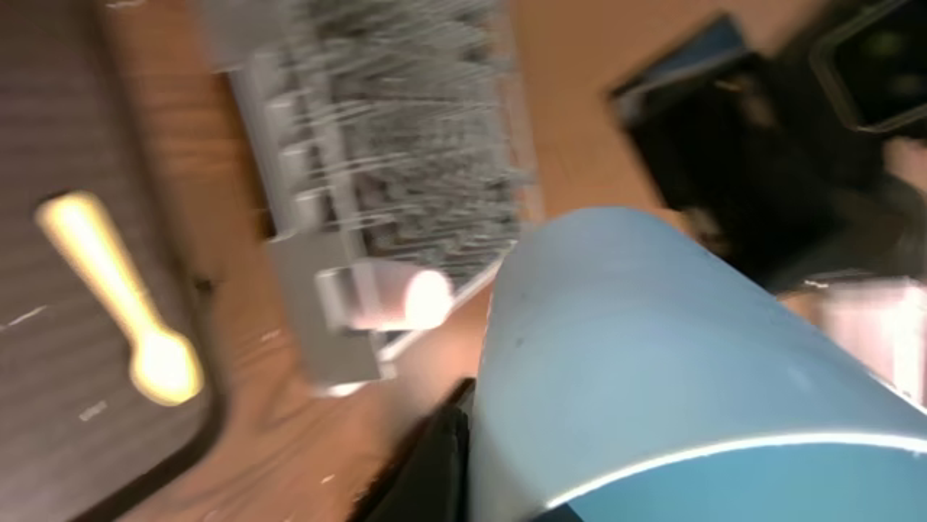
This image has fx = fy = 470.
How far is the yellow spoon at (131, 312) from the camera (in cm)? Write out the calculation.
True size ≈ 16.1 cm
Endpoints: (63, 196), (184, 401)
Size in pixels = sqrt((184 - 63)^2 + (401 - 196)^2) = 238 px
Depth = focal length * true size / size in pixels = 470 * 16.1 / 238 = 31.8 cm
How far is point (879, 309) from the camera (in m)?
0.289
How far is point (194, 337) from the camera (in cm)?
36.5
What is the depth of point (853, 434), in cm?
4.5
